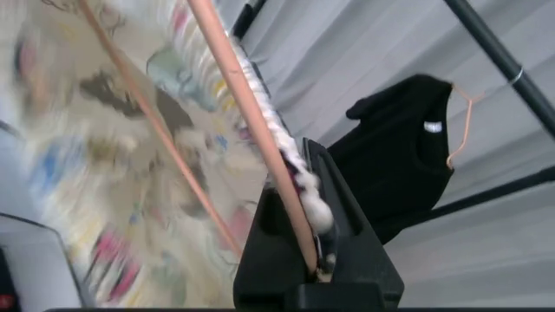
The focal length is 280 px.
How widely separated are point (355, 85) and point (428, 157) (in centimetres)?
98.1

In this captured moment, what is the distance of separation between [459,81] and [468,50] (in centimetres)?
10.8

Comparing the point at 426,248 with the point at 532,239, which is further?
the point at 426,248

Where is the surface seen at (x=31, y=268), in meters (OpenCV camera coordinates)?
(-0.585, 0.265, 0.663)

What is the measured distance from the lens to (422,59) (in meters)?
1.115

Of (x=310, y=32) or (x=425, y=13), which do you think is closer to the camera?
(x=425, y=13)

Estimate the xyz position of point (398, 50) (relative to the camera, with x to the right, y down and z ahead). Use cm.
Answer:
(52.1, -45.6, 118.5)

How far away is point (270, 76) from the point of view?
1.804 meters

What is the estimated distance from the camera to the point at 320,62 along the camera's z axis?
1.494 m

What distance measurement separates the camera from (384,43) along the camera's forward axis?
1.226 metres

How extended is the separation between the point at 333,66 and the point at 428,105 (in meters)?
0.972

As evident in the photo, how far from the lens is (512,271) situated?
0.999m

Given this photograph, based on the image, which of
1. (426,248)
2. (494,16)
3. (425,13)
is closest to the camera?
(494,16)

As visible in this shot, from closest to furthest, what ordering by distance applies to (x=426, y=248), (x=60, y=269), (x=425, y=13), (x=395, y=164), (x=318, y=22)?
(x=395, y=164) < (x=60, y=269) < (x=425, y=13) < (x=426, y=248) < (x=318, y=22)

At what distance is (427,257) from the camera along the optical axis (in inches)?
48.37

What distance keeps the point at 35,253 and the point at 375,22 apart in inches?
56.70

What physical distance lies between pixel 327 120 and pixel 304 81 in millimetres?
265

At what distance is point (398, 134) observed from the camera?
0.588 m

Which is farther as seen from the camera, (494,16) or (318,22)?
(318,22)

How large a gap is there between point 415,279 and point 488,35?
3.710 feet

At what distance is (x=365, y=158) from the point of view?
2.124 feet

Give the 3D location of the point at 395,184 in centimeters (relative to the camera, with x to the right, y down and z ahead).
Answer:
(21.7, 4.8, 50.6)

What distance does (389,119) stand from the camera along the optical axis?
2.164ft
